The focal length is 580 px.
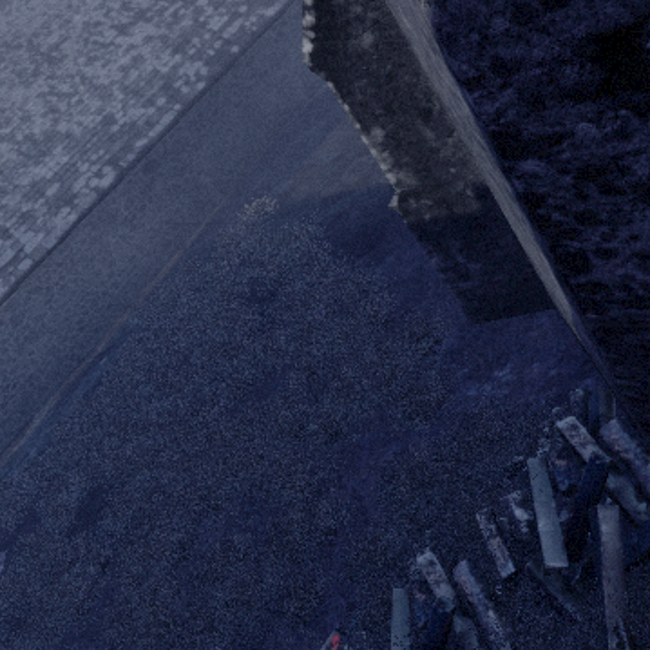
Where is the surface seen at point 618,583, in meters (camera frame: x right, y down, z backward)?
(2.38, 2.09, -4.17)

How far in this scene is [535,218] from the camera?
3640mm

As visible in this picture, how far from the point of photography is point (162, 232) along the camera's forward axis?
21920mm

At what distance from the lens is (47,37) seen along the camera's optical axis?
2389cm

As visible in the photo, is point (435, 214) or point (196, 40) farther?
point (196, 40)

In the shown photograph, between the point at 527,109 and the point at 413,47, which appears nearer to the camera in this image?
the point at 527,109

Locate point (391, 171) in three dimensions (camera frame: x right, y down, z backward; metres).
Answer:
(0.84, -1.75, -7.11)

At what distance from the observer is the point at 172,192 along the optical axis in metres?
22.1

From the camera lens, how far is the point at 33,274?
65.2 ft

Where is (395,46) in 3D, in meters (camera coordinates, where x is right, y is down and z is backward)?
(0.74, -2.63, -6.03)

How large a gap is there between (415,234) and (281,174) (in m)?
13.5

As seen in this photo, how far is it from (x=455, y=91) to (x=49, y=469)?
14.0 metres

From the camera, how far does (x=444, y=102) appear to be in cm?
571

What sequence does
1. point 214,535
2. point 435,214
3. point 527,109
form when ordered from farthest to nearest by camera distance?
point 214,535, point 435,214, point 527,109

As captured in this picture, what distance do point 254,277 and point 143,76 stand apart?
11291 millimetres

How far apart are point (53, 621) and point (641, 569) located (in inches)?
368

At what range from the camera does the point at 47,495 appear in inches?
529

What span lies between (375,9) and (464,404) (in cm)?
410

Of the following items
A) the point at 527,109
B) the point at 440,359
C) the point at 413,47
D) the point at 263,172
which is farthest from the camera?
the point at 263,172

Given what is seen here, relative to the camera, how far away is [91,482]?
13315 millimetres

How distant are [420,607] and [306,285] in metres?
7.88

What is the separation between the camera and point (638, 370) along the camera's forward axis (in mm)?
4116

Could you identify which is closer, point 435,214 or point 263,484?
point 435,214
